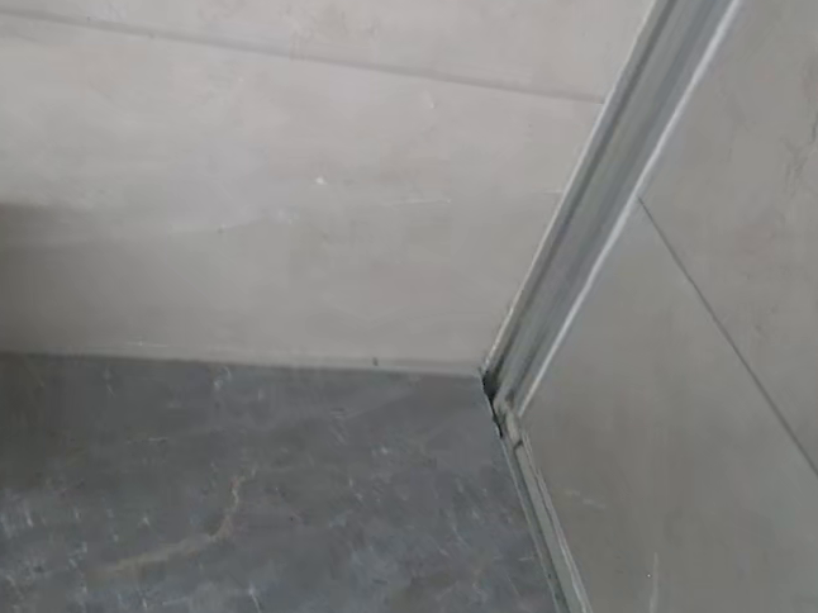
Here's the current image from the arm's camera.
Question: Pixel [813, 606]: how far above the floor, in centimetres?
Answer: Its height is 12.6 cm.

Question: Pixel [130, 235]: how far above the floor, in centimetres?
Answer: It's 8.1 cm up.

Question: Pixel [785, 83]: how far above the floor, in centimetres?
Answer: Its height is 29.7 cm.

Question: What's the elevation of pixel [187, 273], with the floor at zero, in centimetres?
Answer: Its height is 5.4 cm.

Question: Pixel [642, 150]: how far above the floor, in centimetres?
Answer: Its height is 21.0 cm.

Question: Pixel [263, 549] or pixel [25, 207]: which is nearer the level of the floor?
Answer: Pixel [263, 549] is lower.

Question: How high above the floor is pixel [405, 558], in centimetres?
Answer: Its height is 0.0 cm.

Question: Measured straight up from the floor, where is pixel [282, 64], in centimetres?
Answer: It's 21.5 cm up.

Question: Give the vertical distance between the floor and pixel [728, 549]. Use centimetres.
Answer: Its height is 9.1 cm.

